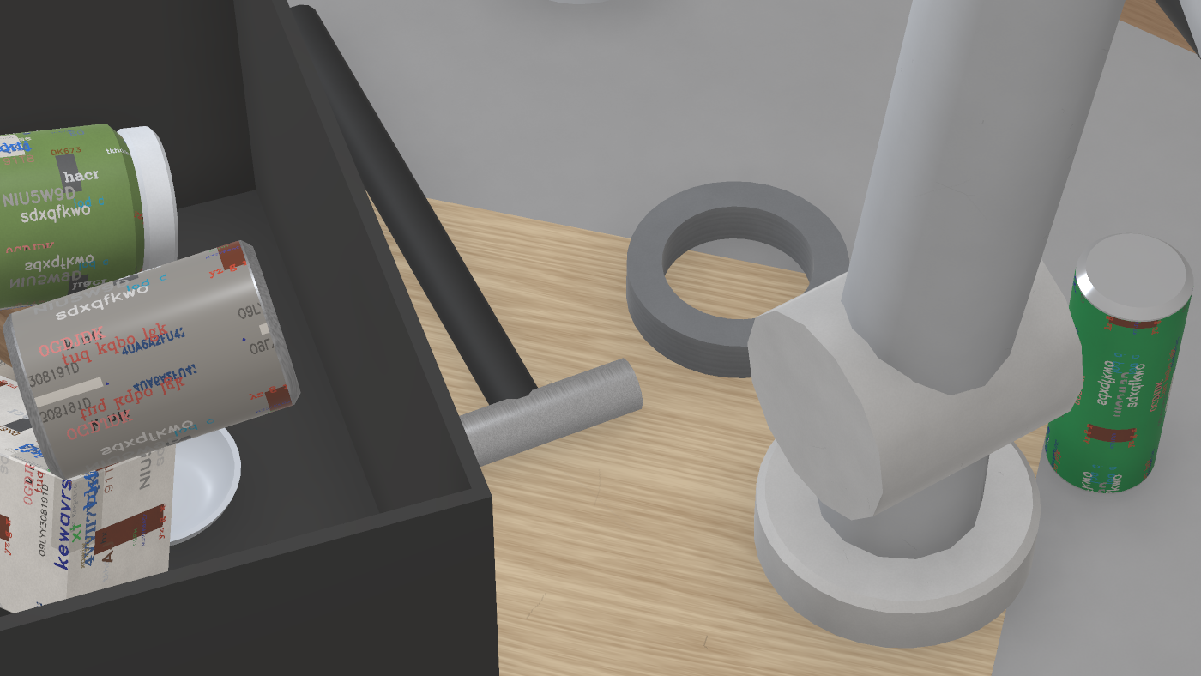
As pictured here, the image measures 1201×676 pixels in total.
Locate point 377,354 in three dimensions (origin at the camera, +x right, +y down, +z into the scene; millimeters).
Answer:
(-97, 7, 1354)

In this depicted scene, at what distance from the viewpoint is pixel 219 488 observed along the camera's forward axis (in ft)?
4.821

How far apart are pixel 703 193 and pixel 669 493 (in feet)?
0.581

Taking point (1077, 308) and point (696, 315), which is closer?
point (1077, 308)

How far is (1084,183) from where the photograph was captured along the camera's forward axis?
1.619 meters

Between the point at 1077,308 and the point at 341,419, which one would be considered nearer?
the point at 1077,308

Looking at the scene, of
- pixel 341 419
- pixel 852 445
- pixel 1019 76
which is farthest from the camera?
pixel 341 419

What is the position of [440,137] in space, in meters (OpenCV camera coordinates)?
(-0.084, -0.106, 1.640)

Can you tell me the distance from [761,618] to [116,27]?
1.376 feet

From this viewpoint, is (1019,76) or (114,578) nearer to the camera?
(1019,76)

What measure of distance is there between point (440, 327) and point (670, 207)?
132 millimetres

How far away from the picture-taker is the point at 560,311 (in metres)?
1.559

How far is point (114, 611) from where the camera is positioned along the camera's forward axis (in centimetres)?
117.7

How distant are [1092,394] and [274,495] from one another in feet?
1.271

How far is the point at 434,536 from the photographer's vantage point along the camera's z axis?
121.0cm

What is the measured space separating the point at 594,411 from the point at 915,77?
0.362 m

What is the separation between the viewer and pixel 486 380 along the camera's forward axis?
1503 mm

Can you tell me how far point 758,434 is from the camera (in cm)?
150.8

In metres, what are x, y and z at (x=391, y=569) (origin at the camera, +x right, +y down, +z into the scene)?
(-0.082, 0.090, 1.216)

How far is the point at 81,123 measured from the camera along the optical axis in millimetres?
1534

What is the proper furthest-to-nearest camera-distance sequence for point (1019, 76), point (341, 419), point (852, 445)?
point (341, 419) > point (852, 445) > point (1019, 76)

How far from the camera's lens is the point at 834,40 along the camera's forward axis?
168.8 centimetres

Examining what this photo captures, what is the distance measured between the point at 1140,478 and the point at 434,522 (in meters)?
0.424
